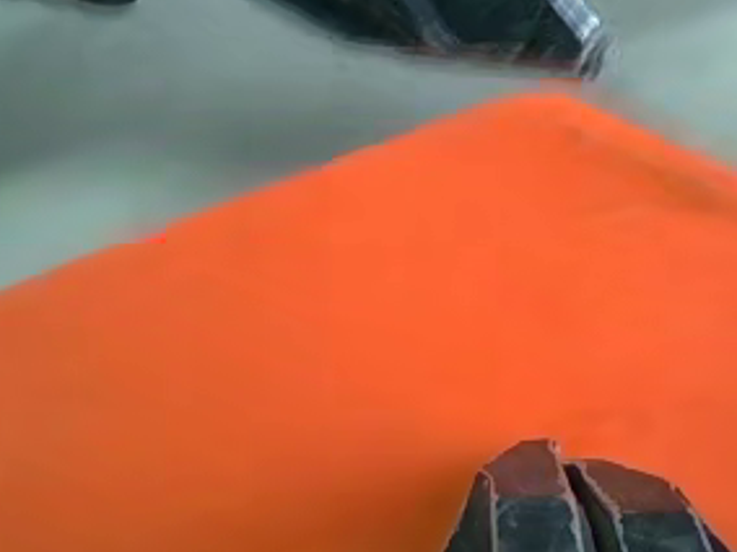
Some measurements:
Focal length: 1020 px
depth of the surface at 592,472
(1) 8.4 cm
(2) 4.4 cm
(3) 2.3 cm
1
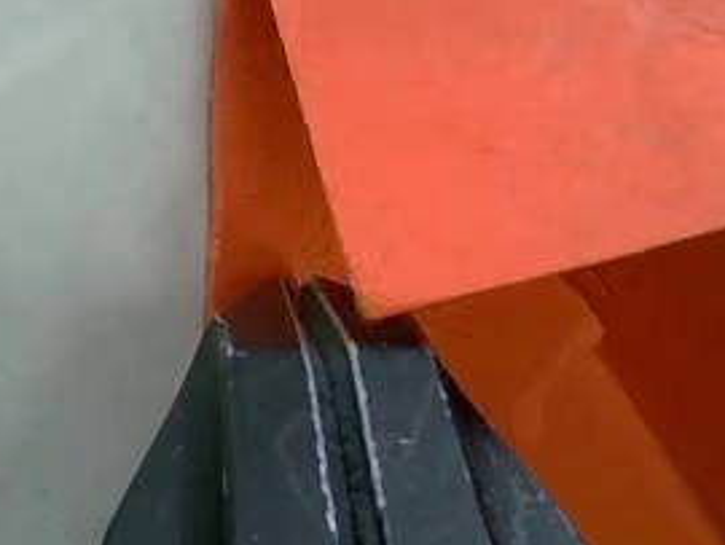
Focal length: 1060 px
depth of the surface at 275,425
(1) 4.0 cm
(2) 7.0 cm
2
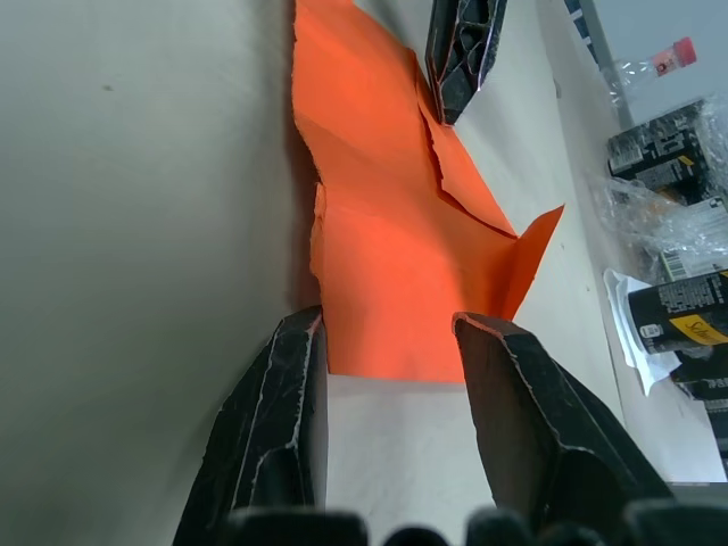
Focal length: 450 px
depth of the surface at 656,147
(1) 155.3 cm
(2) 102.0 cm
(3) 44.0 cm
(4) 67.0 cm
3
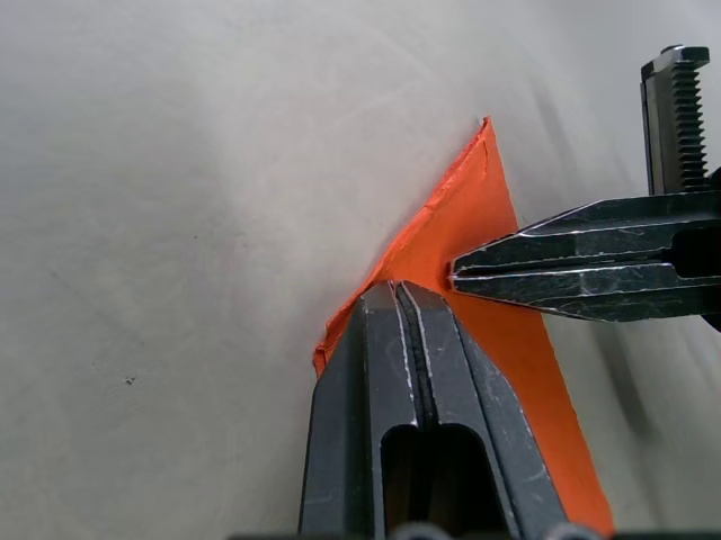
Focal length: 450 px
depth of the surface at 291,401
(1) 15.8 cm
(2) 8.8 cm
2
